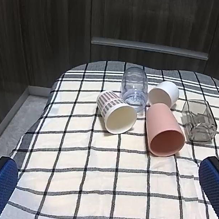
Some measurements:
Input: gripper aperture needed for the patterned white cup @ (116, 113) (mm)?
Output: 66 mm
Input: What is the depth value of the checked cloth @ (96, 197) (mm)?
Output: 356 mm
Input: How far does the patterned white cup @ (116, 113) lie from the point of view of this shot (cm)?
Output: 46.7 cm
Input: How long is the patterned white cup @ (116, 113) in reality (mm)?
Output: 101 mm
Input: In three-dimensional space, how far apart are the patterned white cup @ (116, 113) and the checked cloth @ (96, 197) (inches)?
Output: 7.2 in
